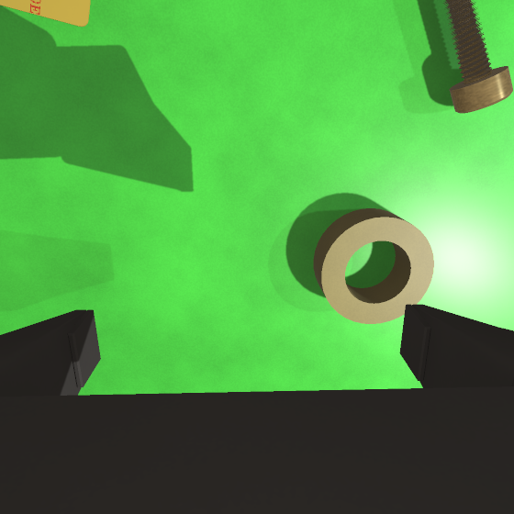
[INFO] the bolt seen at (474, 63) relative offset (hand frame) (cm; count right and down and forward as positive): [9.5, -8.4, 7.5]
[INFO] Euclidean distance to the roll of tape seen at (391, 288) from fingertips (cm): 10.7
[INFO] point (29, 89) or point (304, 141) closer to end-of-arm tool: point (304, 141)
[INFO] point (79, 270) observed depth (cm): 20.2
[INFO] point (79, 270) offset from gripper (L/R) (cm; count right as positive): -8.5
